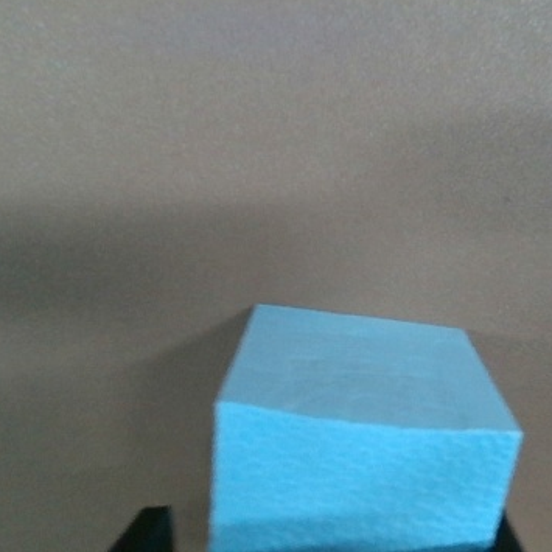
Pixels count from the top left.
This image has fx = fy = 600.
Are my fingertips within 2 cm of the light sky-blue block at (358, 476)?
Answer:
nope
